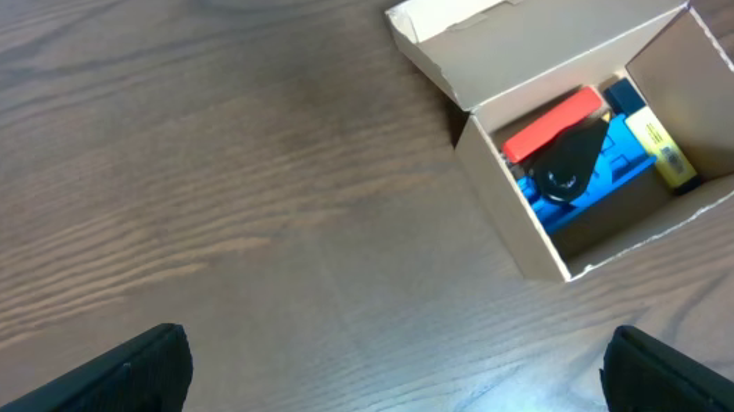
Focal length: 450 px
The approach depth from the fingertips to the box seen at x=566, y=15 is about 13 inches.
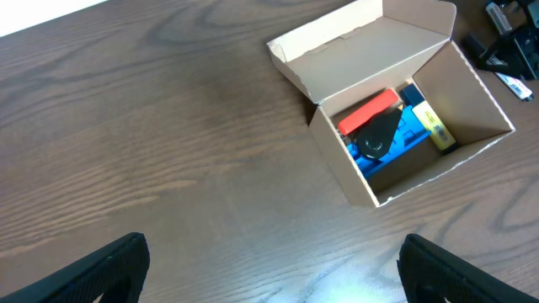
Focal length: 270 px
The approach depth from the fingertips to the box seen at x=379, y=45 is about 13 inches.
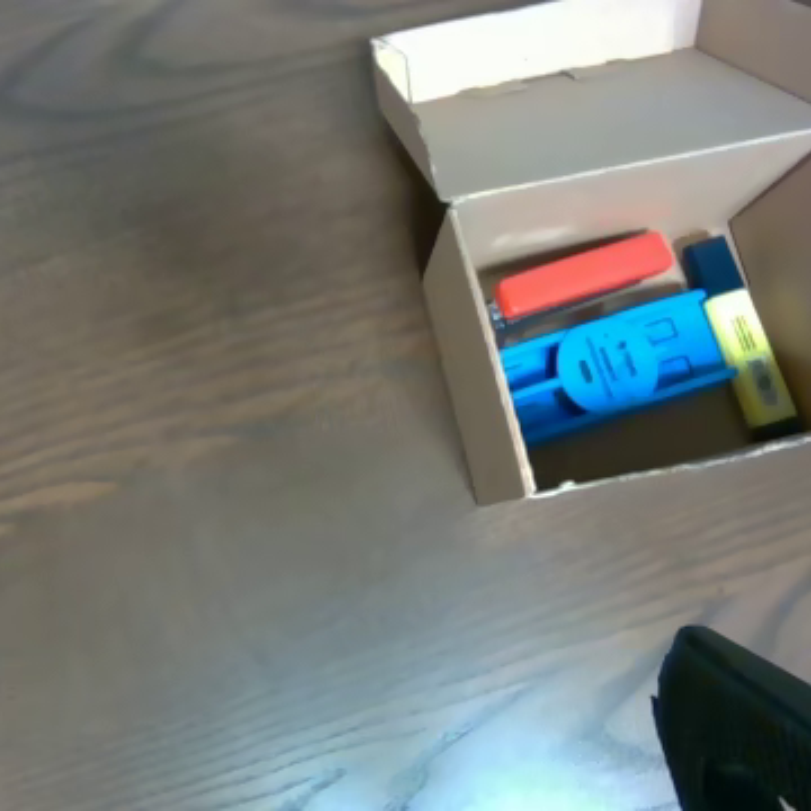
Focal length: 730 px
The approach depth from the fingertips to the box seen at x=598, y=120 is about 13 inches.
